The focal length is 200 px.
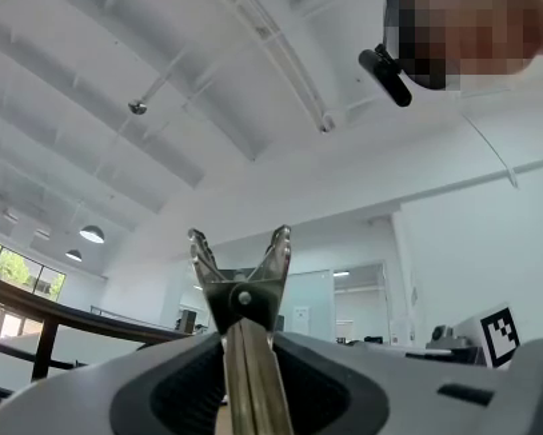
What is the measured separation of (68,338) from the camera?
121.5 cm

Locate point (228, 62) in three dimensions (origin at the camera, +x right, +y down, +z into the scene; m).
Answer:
(-0.475, -1.950, 2.164)

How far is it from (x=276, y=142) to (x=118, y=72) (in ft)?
8.70

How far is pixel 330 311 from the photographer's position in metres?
3.46

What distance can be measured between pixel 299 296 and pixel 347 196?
2681mm

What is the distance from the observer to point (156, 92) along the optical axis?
2.48 m

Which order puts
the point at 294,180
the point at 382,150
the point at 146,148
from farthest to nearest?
the point at 146,148
the point at 294,180
the point at 382,150

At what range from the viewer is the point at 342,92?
2339mm

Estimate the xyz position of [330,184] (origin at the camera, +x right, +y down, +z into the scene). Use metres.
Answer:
(0.646, -0.363, 2.200)

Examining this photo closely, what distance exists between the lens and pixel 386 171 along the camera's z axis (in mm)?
1892

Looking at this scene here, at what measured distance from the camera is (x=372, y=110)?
2442 millimetres

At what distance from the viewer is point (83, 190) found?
3.92 meters

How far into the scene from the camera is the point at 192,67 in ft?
7.13

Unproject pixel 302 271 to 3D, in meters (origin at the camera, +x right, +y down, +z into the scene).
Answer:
(0.673, 1.150, 4.212)

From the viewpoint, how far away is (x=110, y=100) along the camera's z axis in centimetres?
244.6

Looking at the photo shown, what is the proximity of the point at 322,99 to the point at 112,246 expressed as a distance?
748.5 cm

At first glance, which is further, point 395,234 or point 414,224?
point 395,234

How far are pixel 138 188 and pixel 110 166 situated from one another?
0.89m

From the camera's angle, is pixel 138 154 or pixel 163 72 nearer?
pixel 163 72

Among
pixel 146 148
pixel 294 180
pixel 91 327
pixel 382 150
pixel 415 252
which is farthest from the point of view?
pixel 146 148

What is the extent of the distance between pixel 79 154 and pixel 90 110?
1447mm

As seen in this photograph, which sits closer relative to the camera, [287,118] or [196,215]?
[287,118]

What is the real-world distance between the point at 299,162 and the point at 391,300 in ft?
8.83
